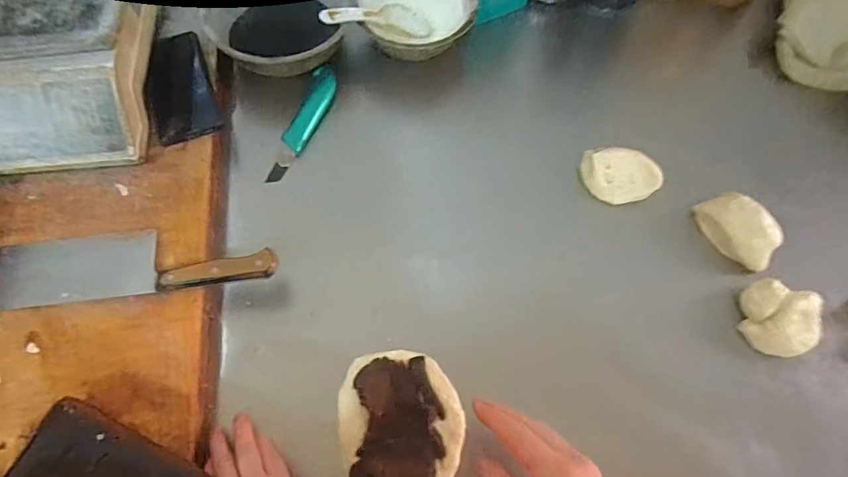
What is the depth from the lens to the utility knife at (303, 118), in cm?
61.1
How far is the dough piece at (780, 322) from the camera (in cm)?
49.8
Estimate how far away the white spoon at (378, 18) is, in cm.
63.7
